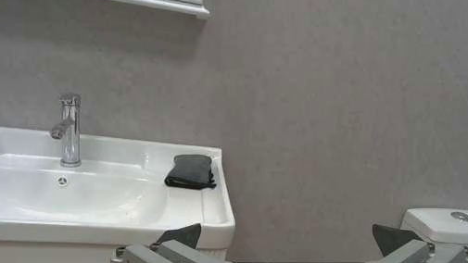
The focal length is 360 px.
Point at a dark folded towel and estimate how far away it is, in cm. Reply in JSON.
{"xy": [192, 171], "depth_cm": 91.8}
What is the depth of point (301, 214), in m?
1.179
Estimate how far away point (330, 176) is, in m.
1.163
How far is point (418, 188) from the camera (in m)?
1.239
